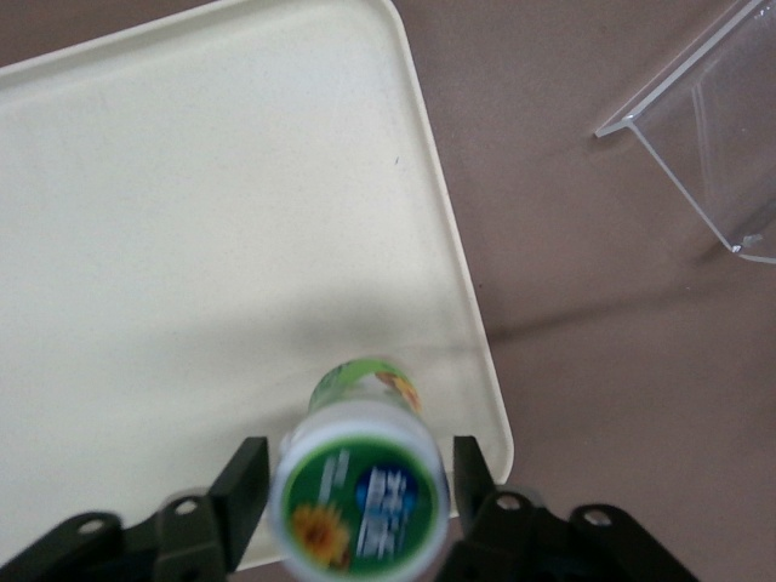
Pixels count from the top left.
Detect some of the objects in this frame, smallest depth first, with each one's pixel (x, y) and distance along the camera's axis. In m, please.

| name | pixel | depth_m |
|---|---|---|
| clear acrylic container | [709, 125] | 0.223 |
| white tray | [206, 212] | 0.229 |

